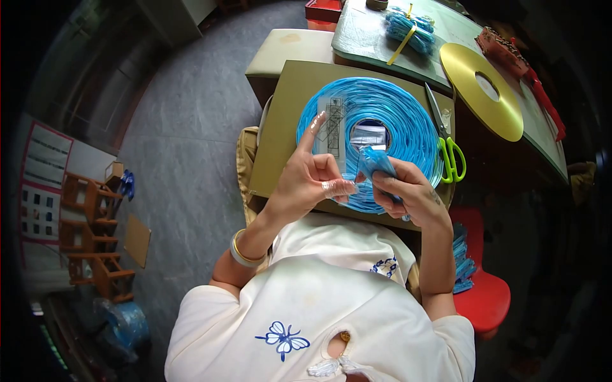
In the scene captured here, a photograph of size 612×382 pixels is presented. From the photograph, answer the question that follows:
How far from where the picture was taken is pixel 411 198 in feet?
0.652

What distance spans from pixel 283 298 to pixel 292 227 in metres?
0.197

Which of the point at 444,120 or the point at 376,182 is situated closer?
the point at 376,182

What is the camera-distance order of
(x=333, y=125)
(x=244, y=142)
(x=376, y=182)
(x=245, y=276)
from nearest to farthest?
(x=376, y=182) → (x=245, y=276) → (x=333, y=125) → (x=244, y=142)

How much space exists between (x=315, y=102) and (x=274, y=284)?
33.5 centimetres

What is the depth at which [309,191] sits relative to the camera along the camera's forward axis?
21.4 centimetres

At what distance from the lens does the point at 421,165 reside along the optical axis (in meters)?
0.344

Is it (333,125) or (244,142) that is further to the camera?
(244,142)

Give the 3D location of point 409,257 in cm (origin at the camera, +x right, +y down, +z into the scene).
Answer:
(21.2, 12.9, 36.4)

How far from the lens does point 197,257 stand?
3.115ft

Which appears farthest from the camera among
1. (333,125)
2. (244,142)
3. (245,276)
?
(244,142)

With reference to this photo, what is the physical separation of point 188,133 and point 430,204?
140.7 centimetres

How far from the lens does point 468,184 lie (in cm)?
85.1

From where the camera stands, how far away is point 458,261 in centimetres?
47.8

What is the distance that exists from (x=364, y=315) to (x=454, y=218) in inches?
40.80

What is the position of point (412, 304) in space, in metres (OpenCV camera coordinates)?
(0.134, 0.142, 0.203)

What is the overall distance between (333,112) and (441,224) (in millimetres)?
278

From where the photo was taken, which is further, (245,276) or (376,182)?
(245,276)

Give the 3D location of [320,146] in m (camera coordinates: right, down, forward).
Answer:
(0.019, -0.095, 0.361)

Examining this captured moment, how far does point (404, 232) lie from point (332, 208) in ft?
0.566

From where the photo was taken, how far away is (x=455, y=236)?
53.4cm

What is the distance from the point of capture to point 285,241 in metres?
0.379

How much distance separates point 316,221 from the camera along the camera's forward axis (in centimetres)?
39.6
